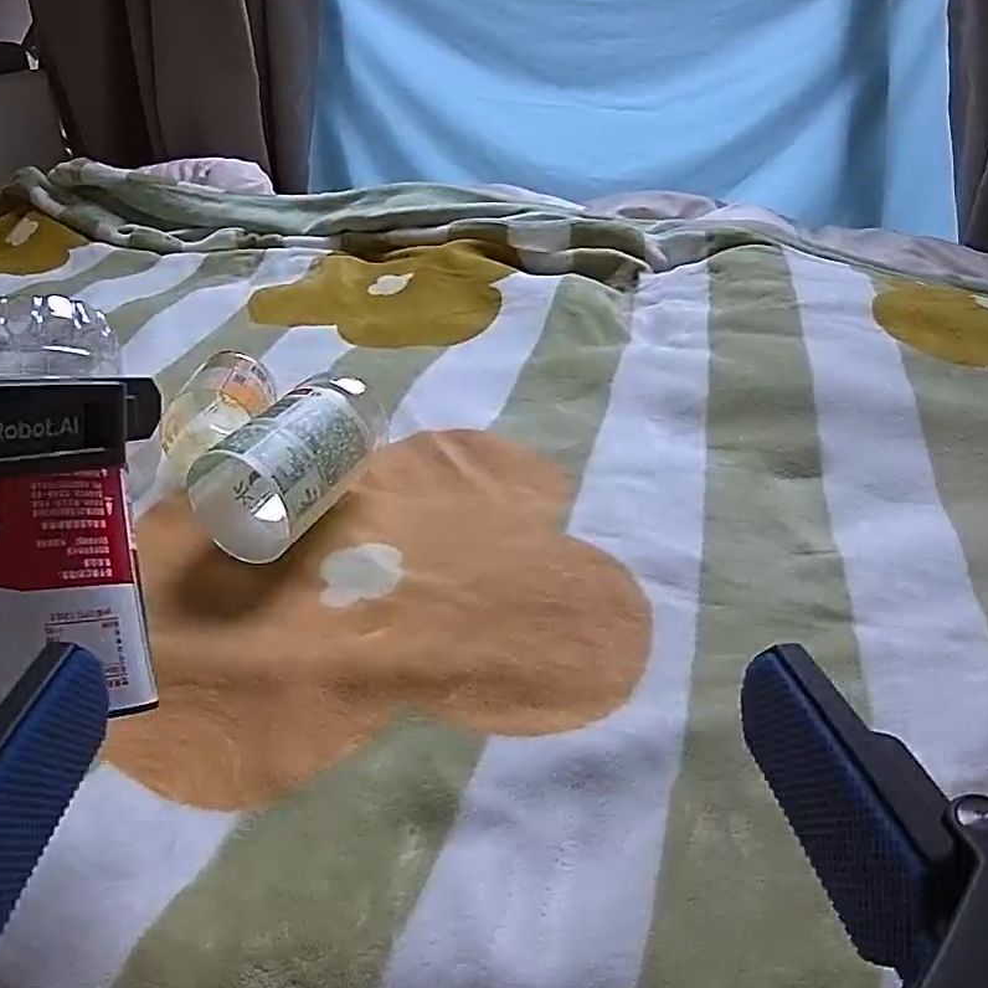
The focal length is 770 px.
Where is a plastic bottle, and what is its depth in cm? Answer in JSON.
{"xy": [282, 466], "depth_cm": 36.2}
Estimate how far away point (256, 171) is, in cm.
98.5
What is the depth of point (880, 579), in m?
0.313
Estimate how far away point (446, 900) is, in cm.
19.8
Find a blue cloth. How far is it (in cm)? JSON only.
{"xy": [557, 29], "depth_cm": 108.0}
